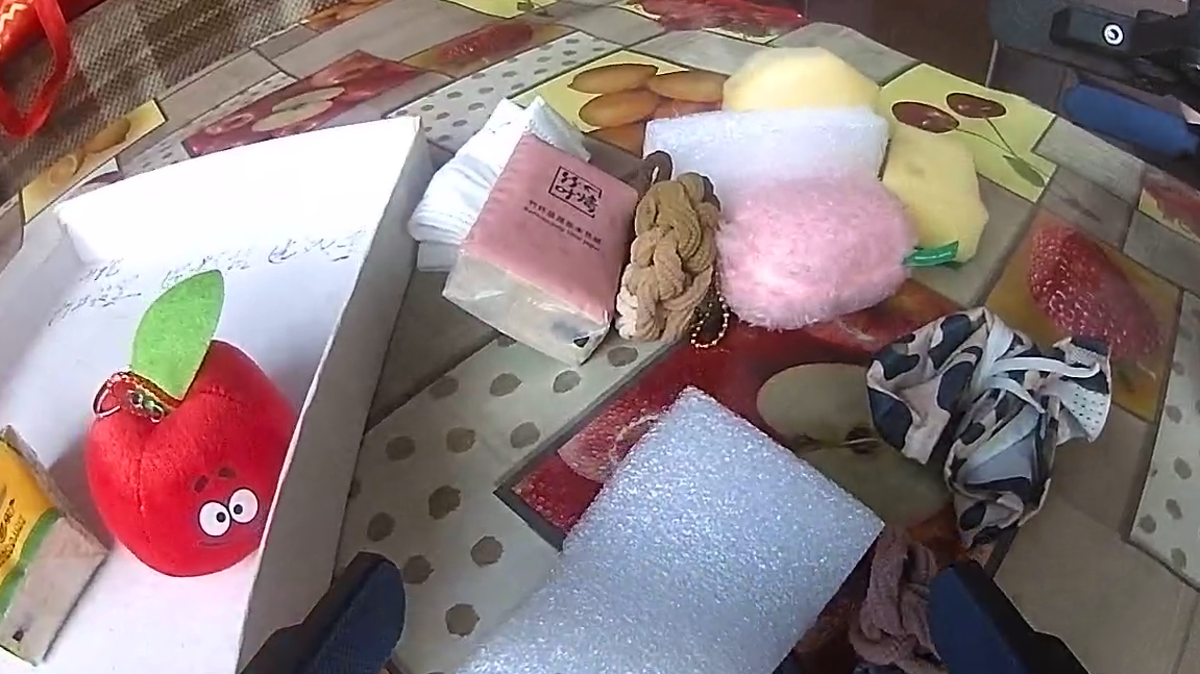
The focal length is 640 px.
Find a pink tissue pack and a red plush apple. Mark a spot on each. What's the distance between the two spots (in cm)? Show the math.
Pink tissue pack: at (542, 257), depth ≈ 18.6 cm
Red plush apple: at (189, 437), depth ≈ 12.8 cm
Offset in the image plane ≈ 9.7 cm
Depth offset = 18.6 - 12.8 = 5.8 cm
Total distance = √(offset in the image plane² + depth offset²) = √(9.7² + 5.8²) = 11.3 cm
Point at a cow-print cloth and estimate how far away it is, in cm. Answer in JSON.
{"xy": [964, 384], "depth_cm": 15.7}
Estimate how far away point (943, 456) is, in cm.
15.8
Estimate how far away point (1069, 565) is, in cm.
15.5
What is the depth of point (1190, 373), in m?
0.199
